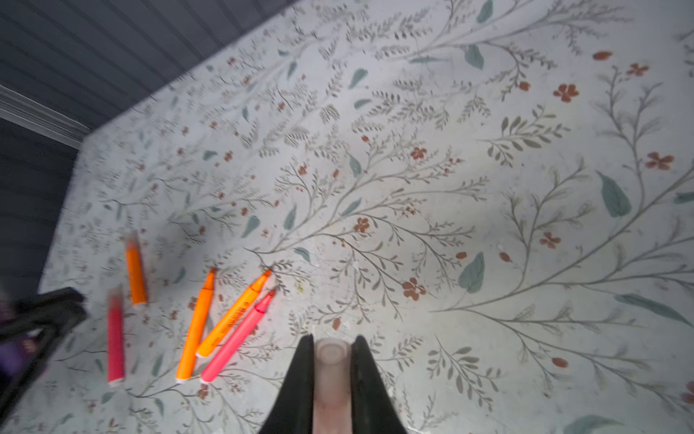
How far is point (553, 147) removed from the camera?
0.665 feet

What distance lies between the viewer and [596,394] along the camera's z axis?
15.5cm

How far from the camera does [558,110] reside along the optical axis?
0.209 metres

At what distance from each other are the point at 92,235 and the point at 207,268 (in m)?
0.337

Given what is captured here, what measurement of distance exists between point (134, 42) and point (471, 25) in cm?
60.6

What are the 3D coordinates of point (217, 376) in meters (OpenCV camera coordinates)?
(-0.131, 0.173, 0.272)

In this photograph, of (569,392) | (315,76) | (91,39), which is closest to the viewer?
(569,392)

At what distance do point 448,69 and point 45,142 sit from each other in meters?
0.903

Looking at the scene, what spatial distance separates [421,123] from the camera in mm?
258

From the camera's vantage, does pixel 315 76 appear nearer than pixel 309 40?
Yes

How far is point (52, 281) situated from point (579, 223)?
0.821 meters

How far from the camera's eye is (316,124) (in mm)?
318

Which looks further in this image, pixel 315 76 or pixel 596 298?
pixel 315 76

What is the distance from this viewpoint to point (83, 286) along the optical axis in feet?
1.432

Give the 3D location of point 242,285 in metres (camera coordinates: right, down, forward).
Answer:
(-0.111, 0.083, 0.294)

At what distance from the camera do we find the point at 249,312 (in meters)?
0.263

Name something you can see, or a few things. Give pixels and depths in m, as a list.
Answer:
- short translucent pale-pink plastic cap [333,375]: 0.072 m

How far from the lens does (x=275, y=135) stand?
343 millimetres
